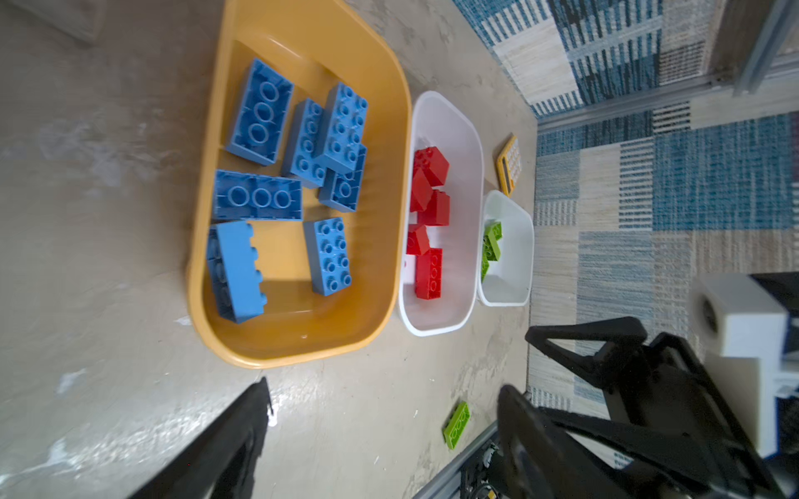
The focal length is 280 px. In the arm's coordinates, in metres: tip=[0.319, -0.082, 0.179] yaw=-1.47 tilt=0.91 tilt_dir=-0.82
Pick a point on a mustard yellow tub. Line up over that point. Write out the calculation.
Mustard yellow tub: pixel (303, 352)
Spot straight below the gripper: (231, 324)
Gap right in the picture: about 0.033 m
Gap up in the picture: about -0.016 m
Picture right, in the arm's axes = (cos(yaw), sin(yaw)) = (cos(-1.47), sin(-1.47)) = (0.101, -0.995)
Picture up, in the arm's axes = (-sin(yaw), cos(yaw)) = (0.995, 0.101)
Move = gap right * picture right + gap up * picture up = 0.033 * (0.101, -0.995) + (-0.016) * (0.995, 0.101) = (-0.013, -0.034) m
New position = tip + move = (0.319, -0.082) + (-0.013, -0.034) = (0.306, -0.116) m
Distance to move = sqrt((-0.013)^2 + (-0.034)^2) = 0.036 m
Lined up before the move (within 0.02 m)? 0.036 >= 0.02, so no
